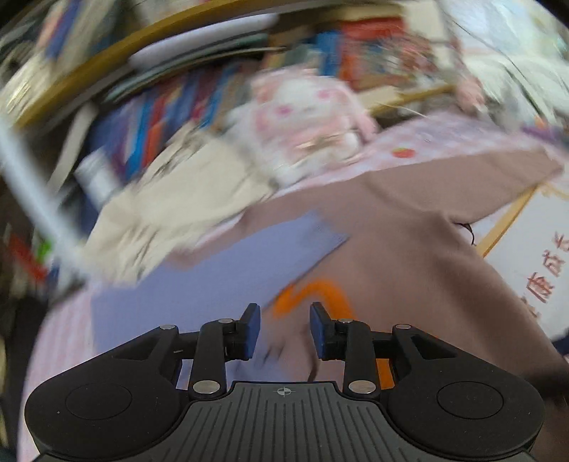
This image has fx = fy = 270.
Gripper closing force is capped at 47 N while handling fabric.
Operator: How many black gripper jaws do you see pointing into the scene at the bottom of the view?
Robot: Two jaws
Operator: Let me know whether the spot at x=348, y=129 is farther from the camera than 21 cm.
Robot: yes
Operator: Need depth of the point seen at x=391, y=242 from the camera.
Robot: 23.3 cm
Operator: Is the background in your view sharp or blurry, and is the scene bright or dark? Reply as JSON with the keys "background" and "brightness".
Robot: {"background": "blurry", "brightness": "bright"}
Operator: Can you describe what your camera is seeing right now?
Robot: Your black gripper is over a table spread with brown, light blue and cream cloth, with a pink and white plush-looking item and a row of colourful books or similar items behind.
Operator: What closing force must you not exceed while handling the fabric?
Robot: I must not exceed 47 N while handling fabric.
